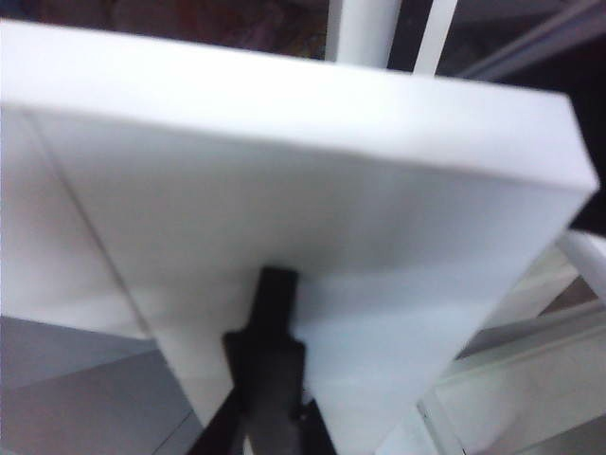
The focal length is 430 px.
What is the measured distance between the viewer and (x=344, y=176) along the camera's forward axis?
0.199 feet

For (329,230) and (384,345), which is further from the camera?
(384,345)

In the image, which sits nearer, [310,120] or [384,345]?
[310,120]

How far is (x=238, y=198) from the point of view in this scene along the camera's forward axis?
0.217 feet

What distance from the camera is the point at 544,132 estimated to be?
0.200ft

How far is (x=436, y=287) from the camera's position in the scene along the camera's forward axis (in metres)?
0.08

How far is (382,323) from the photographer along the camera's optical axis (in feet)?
0.29

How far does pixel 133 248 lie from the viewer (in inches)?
3.10

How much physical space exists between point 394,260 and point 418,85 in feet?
0.09

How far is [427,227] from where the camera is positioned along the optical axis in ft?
0.22

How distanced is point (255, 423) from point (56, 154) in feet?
0.20

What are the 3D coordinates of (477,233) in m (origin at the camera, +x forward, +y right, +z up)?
(0.066, 0.025, -0.001)

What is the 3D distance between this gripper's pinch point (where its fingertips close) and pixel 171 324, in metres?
0.03

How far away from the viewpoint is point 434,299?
3.13 inches

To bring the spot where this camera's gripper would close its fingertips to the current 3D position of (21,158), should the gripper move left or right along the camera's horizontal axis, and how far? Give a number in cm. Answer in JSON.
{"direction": "left", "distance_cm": 3.5}

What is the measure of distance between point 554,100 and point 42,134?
0.245 ft

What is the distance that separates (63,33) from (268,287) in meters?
0.05

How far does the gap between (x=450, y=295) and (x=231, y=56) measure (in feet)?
0.18

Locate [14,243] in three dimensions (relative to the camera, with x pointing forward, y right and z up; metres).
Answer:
(0.082, -0.056, -0.003)

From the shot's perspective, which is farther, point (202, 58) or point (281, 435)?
point (281, 435)

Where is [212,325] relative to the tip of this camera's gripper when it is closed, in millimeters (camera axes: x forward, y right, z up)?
(0, -13, 16)

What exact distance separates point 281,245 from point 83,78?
38 mm

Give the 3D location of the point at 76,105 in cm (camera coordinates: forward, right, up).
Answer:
(5.9, -3.2, 1.7)

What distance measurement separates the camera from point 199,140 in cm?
5.9
